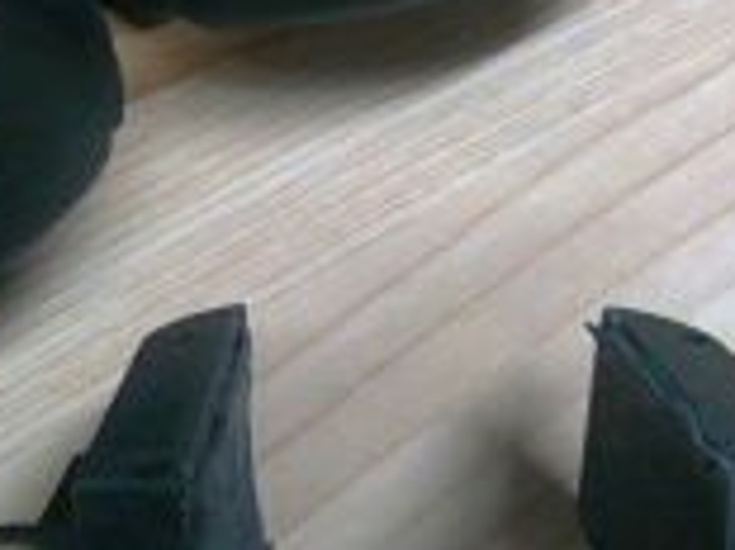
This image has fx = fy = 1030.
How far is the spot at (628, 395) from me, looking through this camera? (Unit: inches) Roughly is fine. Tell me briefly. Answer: Seen from the camera, the spot at (628, 395) lies at a depth of 3 in.
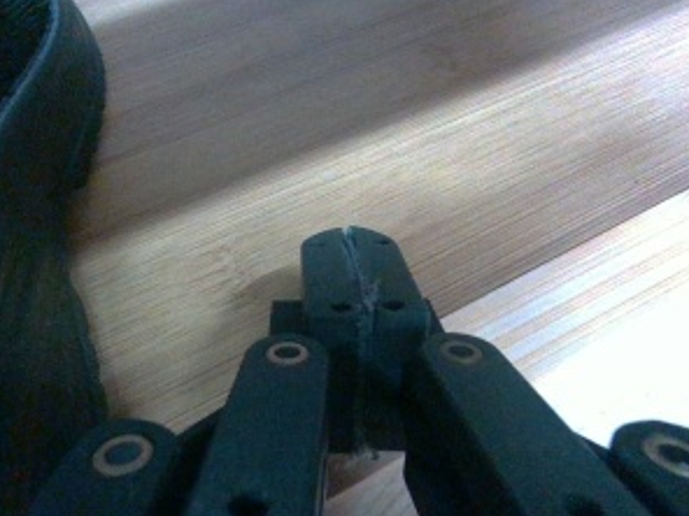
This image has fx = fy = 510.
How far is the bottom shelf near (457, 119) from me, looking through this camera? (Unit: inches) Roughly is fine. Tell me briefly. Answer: Seen from the camera, the bottom shelf near (457, 119) lies at a depth of 6 in.
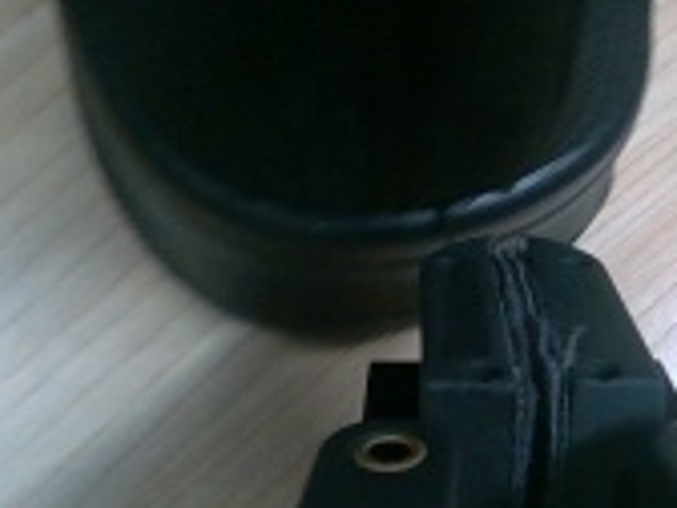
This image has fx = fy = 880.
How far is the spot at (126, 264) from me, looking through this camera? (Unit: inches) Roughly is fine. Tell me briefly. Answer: Seen from the camera, the spot at (126, 264) lies at a depth of 6 in.
